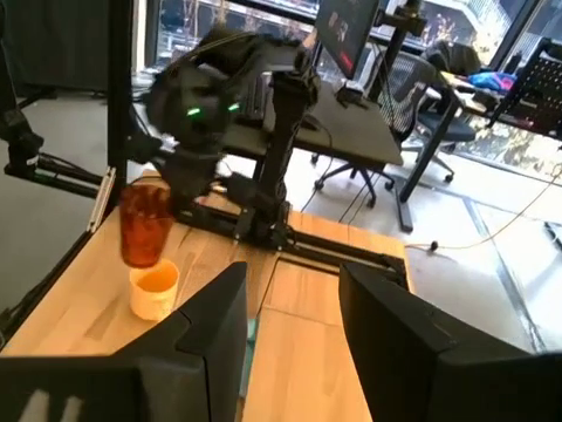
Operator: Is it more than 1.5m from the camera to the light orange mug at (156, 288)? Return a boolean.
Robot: False
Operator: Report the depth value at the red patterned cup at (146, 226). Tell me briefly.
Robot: 0.53m from the camera.
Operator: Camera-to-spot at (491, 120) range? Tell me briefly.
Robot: 2.30m.
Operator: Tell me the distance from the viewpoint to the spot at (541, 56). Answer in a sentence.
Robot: The camera is 2.04m from the spot at (541, 56).
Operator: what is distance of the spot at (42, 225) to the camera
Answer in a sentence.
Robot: It's roughly 1.92m from the lens.
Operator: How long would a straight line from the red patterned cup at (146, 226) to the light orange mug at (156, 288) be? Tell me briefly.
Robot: 0.20m
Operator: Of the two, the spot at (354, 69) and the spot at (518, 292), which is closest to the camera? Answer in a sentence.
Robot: The spot at (354, 69) is the nearer one.
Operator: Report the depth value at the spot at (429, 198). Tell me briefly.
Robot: Estimated at 3.29m.
